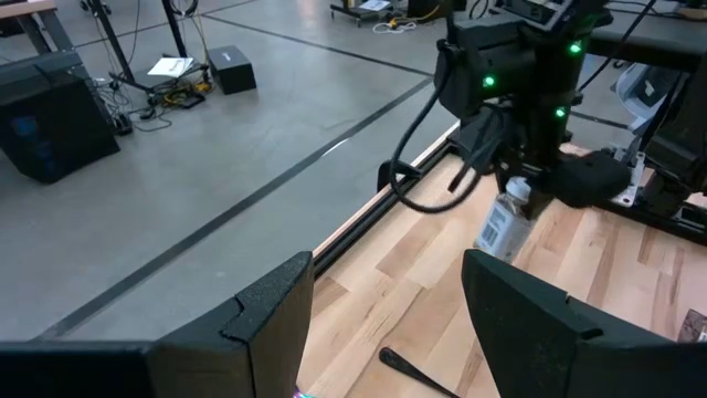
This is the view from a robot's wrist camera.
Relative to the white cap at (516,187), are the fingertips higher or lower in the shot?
lower

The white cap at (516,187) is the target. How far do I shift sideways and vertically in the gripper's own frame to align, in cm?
right by 16.0 cm, down by 6.0 cm

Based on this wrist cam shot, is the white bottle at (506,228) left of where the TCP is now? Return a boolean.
false

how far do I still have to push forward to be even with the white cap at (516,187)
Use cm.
26.9 cm

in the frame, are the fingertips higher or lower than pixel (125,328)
higher

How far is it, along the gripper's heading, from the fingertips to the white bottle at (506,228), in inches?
11.1 in

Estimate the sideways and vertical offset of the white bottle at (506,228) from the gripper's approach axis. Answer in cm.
right by 16.2 cm, down by 11.3 cm

